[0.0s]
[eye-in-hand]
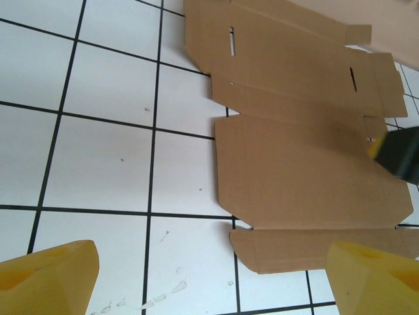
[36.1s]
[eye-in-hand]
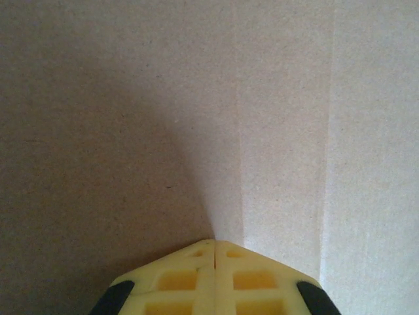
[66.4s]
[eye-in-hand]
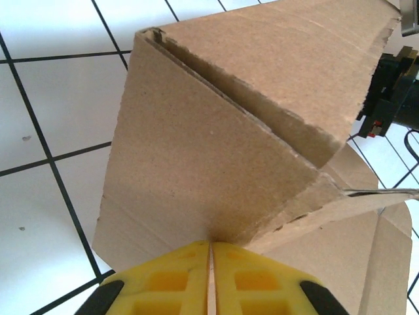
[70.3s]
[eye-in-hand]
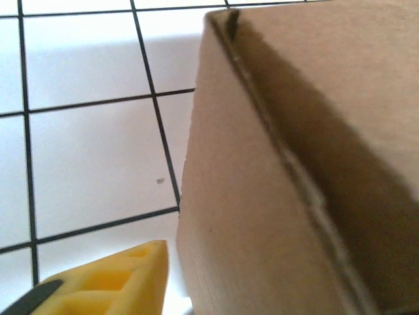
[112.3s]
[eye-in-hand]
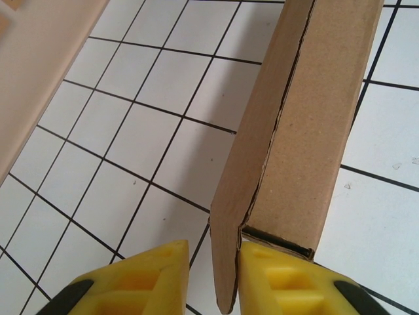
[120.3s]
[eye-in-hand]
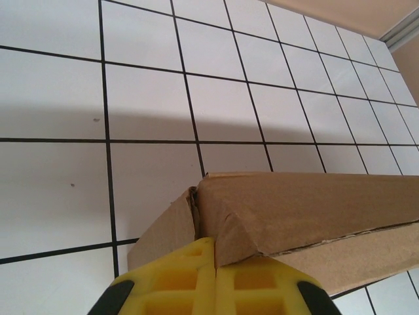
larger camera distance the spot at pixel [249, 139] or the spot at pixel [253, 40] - the spot at pixel [253, 40]
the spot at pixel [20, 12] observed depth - 27.3 cm
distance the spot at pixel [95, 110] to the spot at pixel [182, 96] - 10.4 cm
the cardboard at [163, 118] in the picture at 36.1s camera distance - 7.5 cm
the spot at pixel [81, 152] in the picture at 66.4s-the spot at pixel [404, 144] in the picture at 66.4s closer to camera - the spot at pixel [81, 152] in the picture at 66.4s
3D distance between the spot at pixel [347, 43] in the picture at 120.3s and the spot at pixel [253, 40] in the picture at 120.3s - 28.8 cm
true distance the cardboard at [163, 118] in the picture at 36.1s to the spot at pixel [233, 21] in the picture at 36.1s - 3.8 cm
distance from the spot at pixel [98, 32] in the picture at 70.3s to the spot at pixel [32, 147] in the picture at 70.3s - 12.1 cm
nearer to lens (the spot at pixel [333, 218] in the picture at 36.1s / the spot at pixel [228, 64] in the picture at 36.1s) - the spot at pixel [228, 64] in the picture at 36.1s
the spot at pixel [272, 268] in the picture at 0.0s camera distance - 29.8 cm
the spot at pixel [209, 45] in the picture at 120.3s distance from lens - 38.0 cm
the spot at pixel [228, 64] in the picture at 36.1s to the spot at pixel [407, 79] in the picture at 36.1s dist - 12.9 cm
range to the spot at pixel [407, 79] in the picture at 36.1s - 14.9 cm
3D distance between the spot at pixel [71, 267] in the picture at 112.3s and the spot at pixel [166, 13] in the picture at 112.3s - 42.3 cm
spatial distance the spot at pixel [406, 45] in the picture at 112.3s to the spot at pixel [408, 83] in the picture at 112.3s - 4.5 cm
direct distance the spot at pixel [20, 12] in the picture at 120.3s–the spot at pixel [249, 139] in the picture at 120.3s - 29.4 cm
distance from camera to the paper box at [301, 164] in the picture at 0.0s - 38.1 cm
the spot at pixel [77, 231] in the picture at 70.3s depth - 17.7 cm
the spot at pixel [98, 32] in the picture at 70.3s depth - 23.8 cm
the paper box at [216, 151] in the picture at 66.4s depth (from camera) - 7.0 cm
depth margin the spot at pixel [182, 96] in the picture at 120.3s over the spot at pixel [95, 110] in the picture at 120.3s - 5.4 cm
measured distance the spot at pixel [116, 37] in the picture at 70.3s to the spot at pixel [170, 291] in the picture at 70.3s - 22.1 cm
